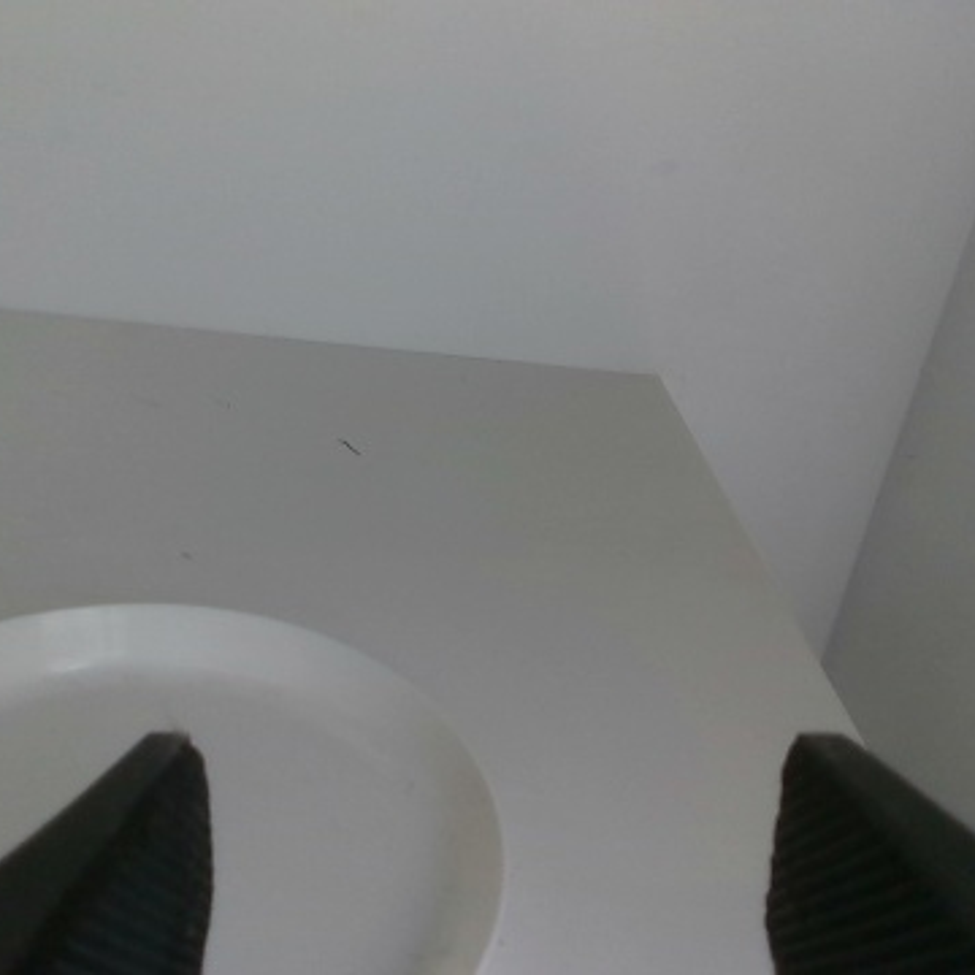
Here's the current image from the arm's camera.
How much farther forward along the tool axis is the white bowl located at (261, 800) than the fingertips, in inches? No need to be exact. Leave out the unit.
7
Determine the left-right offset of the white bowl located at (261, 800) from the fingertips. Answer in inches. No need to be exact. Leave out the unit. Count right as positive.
-2
